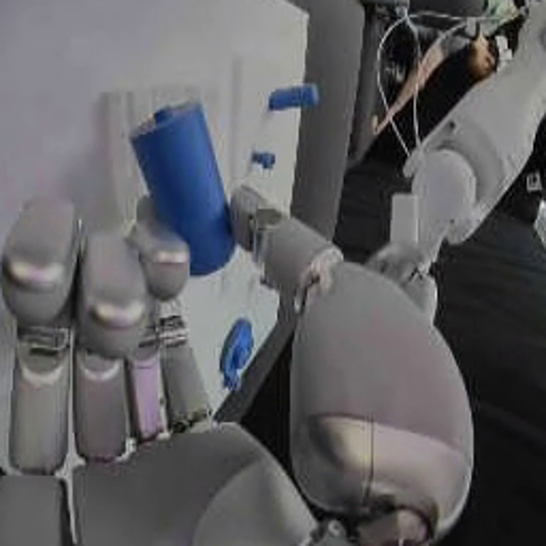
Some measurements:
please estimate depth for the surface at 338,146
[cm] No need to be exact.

The surface at 338,146 sits about 56 centimetres away.

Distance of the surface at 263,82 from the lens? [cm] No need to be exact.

It's roughly 23 centimetres from the lens.

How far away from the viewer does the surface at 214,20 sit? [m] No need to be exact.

I'd say 0.16 metres.

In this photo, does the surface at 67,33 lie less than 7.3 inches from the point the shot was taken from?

yes

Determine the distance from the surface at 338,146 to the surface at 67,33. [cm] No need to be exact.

Around 53 centimetres.

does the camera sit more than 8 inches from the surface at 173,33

no

